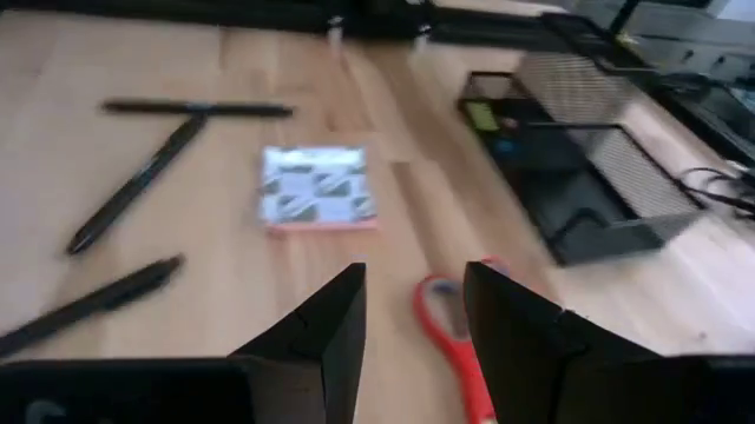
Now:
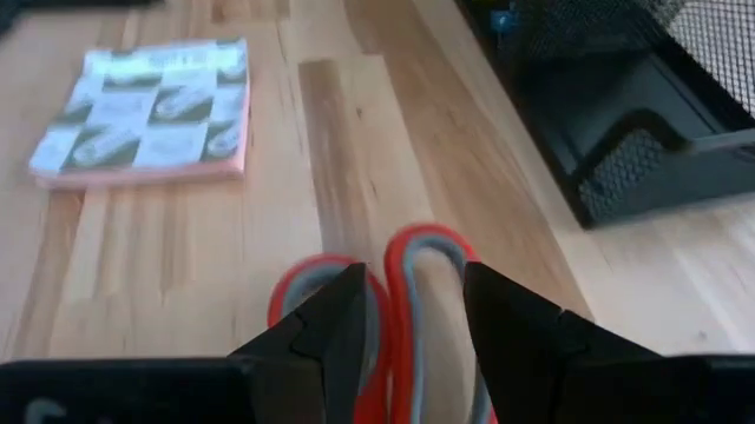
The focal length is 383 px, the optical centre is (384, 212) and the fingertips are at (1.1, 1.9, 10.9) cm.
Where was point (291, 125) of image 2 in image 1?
[395, 201]
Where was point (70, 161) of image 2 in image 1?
[280, 216]
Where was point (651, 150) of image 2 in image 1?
[592, 227]
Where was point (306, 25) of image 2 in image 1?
[387, 137]
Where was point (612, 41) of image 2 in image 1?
[562, 162]
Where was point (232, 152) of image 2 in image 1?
[372, 216]
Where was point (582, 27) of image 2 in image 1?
[546, 153]
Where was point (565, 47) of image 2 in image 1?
[538, 164]
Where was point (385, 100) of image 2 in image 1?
[444, 190]
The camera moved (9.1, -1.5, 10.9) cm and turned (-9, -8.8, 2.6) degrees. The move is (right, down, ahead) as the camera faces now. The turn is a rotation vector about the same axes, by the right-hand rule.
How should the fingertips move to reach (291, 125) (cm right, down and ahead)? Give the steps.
In image 1: (395, 201)
Lens distortion: small
Corrected for the turn = (395, 201) rotated by (9, 8.8, -2.6) degrees = (453, 137)
Parallax in x = 453 - 291 = 162 px
Pixels from centre = 453 - 384 = 69 px
Depth = (focal length · move right - pixels from centre · move ahead) / parallax = (383 · 9.1 - 69 · 10.9) / 162 = (3485.3 - 752.1) / 162 = 2733.2 / 162 = 16.9 cm
Right of the camera = (x - centre x) · depth / focal length = (291 - 384) · 16.9 / 383 = -4.1 cm
Down from the camera = (y - centre y) · depth / focal length = (125 - 212) · 16.9 / 383 = -3.8 cm
Offset = (right, down, depth) - fingertips = (-4.1, -3.8, 16.9) - (1.1, 1.9, 10.9) = (-5.2, -5.7, 6.0) cm
Between the fingers? no
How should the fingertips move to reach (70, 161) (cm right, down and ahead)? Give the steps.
In image 1: (280, 216)
Lens distortion: small
Corrected for the turn = (280, 216) rotated by (9, 8.8, -2.6) degrees = (339, 159)
Parallax in x = 339 - 70 = 269 px
Pixels from centre = 339 - 384 = -45 px
Depth = (focal length · move right - pixels from centre · move ahead) / parallax = (383 · 9.1 - (-45) · 10.9) / 269 = (3485.3 - (-490.5)) / 269 = 3975.8 / 269 = 14.8 cm
Right of the camera ≈ -12.4 cm
Down from the camera ≈ -2.0 cm
Offset = (right, down, depth) - fingertips = (-12.4, -2.0, 14.8) - (1.1, 1.9, 10.9) = (-13.5, -3.9, 3.9) cm
Between the fingers? no
